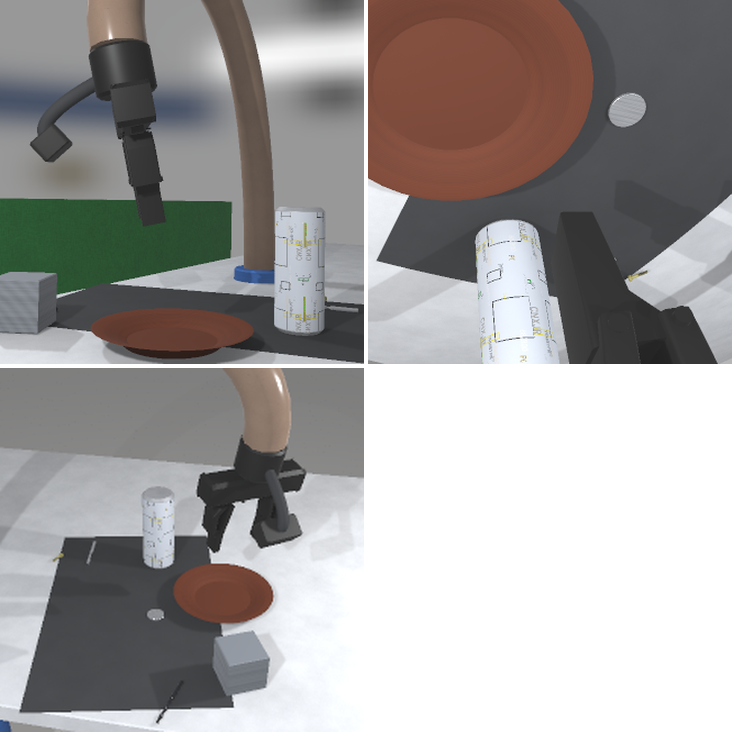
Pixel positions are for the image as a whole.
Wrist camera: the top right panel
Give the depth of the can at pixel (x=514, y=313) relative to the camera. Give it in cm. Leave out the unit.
23.2

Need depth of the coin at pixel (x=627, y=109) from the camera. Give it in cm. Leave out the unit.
23.0

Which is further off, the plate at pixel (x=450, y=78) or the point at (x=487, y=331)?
point at (x=487, y=331)

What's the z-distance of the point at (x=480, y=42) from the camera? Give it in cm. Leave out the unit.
17.7

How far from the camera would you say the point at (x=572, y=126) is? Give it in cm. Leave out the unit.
21.4

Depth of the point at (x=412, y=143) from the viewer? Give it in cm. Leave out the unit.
21.4

